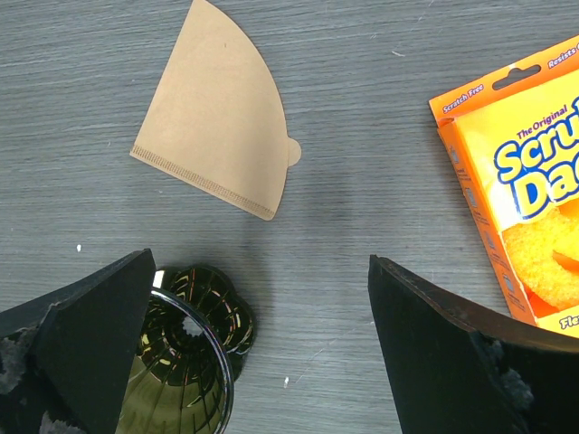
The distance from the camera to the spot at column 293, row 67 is 25.9 cm.
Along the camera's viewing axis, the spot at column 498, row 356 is 6.9 cm out.
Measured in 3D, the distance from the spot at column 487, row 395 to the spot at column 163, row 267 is 24.9 cm.
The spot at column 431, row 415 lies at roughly 9.5 cm from the camera.
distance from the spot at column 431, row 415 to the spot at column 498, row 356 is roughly 3.5 cm
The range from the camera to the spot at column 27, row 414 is 7.0 cm.
